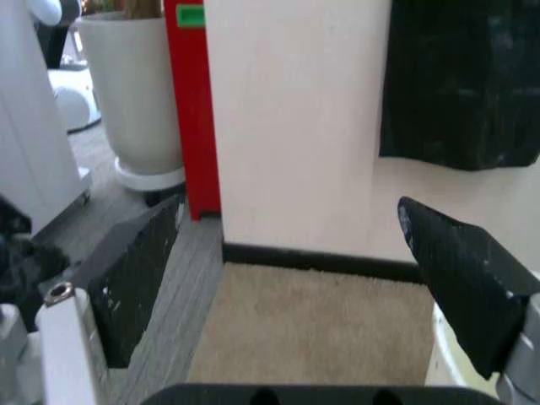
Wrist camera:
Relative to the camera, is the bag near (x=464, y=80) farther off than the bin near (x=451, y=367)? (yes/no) Yes
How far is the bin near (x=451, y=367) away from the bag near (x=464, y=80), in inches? Best guess: 15.2 inches.
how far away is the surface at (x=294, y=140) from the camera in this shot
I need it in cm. That's 66.3 centimetres.
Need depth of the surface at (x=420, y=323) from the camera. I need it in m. It's 0.677 metres away.
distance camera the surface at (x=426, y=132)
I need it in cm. That's 54.7 centimetres.
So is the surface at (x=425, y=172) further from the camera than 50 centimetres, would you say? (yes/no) Yes
